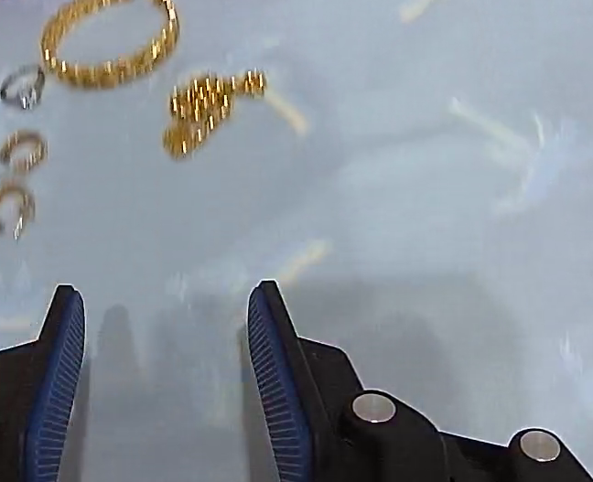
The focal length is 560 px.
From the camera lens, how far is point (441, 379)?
13.2 cm

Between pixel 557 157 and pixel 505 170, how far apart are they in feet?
0.06

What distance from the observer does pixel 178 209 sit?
0.16 meters

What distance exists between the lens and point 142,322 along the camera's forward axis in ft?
0.48

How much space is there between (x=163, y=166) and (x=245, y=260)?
44mm

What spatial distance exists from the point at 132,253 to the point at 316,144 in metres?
0.06

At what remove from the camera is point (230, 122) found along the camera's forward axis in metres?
0.18

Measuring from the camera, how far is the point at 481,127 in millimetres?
168

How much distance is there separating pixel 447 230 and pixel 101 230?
0.327 feet

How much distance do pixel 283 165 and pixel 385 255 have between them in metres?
0.04

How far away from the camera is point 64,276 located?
15.4 cm

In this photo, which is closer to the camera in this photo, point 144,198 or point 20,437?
point 20,437

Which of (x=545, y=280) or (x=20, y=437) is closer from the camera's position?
(x=20, y=437)

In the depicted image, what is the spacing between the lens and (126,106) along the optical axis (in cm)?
18.7

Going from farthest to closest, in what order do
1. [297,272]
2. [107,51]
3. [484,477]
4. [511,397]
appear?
[107,51] → [297,272] → [511,397] → [484,477]

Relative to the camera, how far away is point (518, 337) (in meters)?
0.14

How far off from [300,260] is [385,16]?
10.4 cm

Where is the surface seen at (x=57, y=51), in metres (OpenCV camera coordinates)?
(-0.096, -0.077, 0.207)

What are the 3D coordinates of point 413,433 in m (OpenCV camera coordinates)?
(0.018, 0.028, 0.079)

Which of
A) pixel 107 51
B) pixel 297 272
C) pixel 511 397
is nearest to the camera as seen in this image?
pixel 511 397

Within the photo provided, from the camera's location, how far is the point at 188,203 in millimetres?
165

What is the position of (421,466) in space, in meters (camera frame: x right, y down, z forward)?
(0.018, 0.031, 0.072)

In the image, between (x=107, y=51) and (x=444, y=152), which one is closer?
(x=444, y=152)
